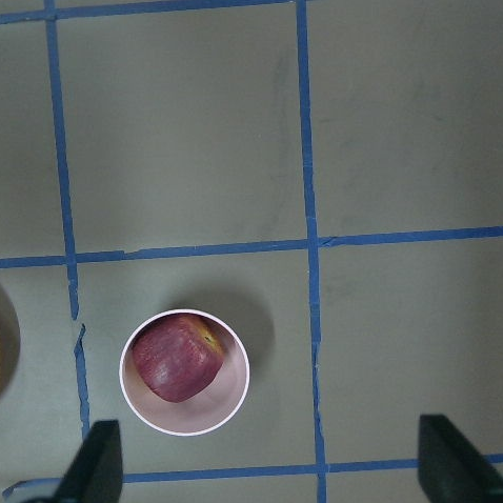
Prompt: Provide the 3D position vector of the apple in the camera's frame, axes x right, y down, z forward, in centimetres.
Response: [-4.8, 9.5, 46.0]

